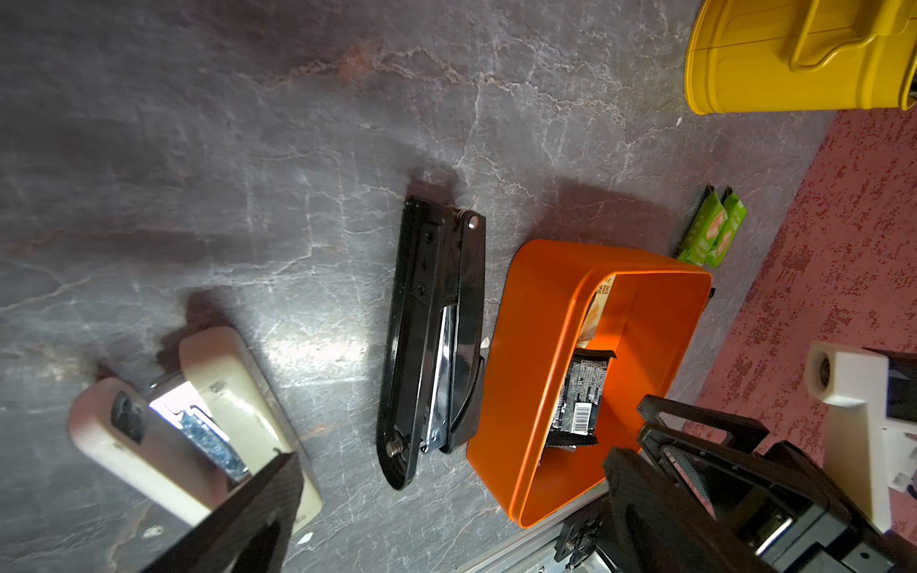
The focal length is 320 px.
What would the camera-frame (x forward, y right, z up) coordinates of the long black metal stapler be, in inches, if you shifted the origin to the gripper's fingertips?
[2.2, -0.2, 2.0]
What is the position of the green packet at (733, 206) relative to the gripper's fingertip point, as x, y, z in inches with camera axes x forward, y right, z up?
[10.6, 12.4, 5.3]
